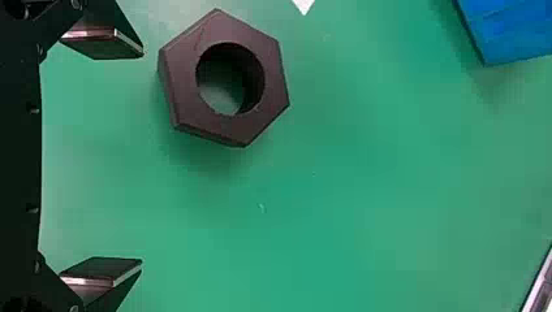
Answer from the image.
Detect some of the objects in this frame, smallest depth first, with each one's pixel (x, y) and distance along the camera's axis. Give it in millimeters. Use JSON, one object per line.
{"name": "black hexagonal nut", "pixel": [219, 34], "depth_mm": 195}
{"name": "blue block", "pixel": [503, 31], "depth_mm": 343}

